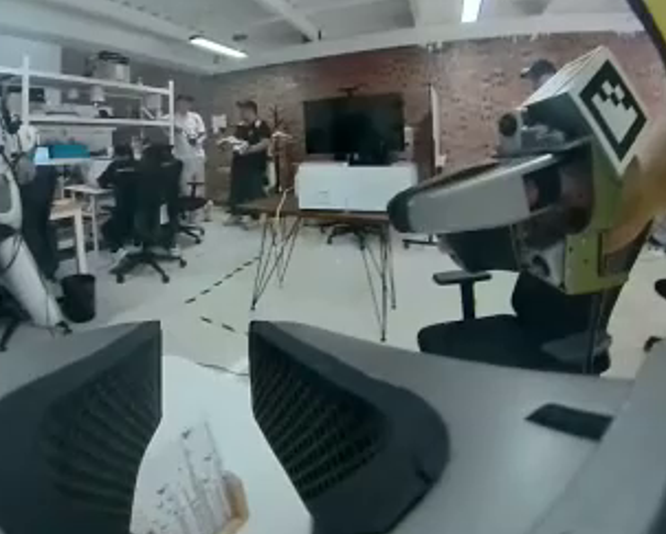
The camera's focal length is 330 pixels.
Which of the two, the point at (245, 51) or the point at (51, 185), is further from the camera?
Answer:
point at (245, 51)
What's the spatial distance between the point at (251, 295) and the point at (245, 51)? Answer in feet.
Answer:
12.1
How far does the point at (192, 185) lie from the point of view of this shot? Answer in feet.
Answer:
12.3
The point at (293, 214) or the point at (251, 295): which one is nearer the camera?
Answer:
point at (293, 214)
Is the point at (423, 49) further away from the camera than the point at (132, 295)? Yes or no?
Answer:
Yes.
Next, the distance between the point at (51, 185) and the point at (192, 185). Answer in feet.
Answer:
8.3
